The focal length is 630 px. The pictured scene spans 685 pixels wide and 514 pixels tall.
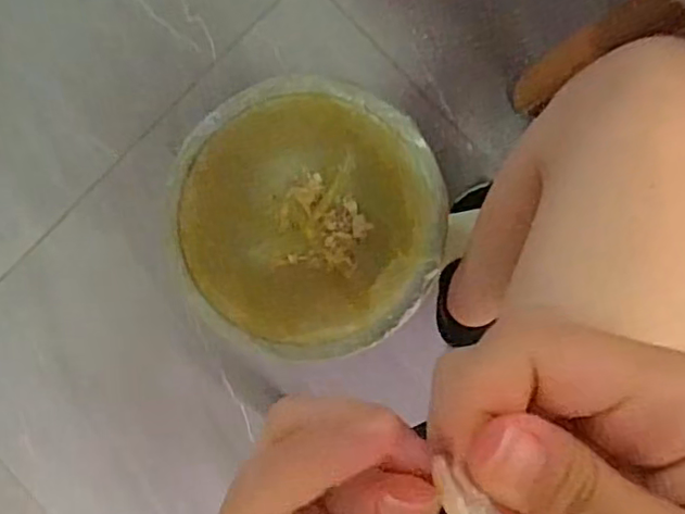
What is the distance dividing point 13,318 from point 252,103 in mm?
556

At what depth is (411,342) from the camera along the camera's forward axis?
2.739 feet

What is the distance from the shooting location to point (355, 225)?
842 mm

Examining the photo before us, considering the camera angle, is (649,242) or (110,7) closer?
(649,242)

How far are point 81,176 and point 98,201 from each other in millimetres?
43

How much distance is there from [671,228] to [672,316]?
4.7 centimetres

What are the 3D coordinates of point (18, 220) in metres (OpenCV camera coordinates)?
(-0.484, -0.056, 0.879)

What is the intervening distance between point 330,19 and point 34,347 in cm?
63.8

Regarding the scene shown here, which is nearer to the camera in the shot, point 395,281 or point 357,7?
point 395,281

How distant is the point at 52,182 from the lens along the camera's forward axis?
87.4 cm

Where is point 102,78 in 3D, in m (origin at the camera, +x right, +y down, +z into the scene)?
(-0.350, -0.260, 0.878)

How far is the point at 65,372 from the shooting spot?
2.941 feet

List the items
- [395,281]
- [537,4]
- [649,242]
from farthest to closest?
[537,4]
[395,281]
[649,242]

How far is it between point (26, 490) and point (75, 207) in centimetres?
45.3

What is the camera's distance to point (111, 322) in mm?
895

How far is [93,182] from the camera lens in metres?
0.88

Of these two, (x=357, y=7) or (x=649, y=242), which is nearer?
(x=649, y=242)

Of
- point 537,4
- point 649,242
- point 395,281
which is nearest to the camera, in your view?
point 649,242

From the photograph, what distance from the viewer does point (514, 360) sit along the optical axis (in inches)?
5.80

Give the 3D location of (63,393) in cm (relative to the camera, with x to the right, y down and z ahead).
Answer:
(-42.5, 20.8, 90.3)

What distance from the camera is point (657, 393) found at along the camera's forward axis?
0.14 m

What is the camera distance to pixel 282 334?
639mm

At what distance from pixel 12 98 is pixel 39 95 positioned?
0.139 feet
